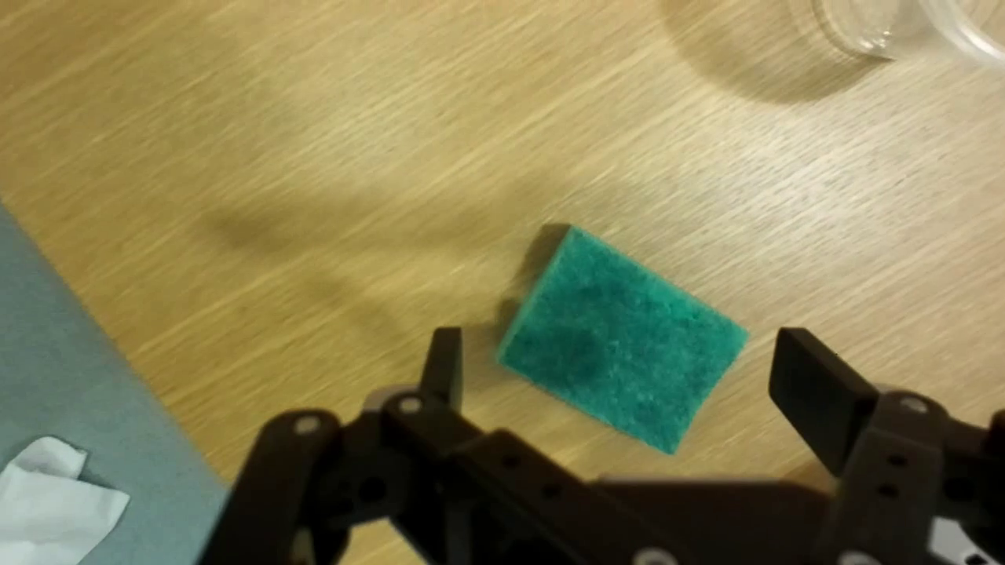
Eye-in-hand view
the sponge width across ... 62 mm
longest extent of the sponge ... 88 mm
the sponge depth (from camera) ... 227 mm
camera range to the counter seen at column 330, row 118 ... 222 mm
